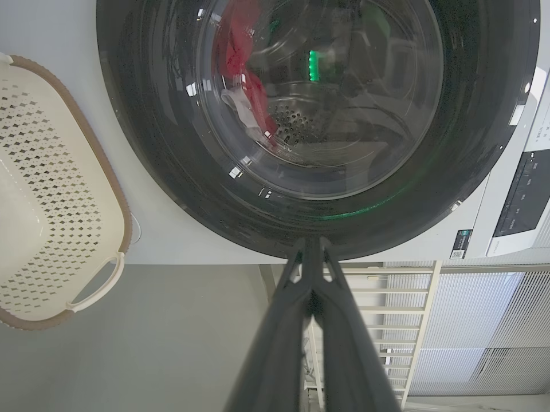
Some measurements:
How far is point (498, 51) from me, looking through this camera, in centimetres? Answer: 27.4 cm
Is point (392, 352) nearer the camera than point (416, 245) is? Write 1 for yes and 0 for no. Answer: 0
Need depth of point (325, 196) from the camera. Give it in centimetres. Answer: 43.5 cm
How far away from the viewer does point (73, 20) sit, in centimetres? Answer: 41.0 cm
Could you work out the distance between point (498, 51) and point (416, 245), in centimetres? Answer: 30.4 cm
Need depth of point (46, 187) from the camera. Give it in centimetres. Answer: 50.0 cm
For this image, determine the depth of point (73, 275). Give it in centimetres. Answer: 42.0 cm
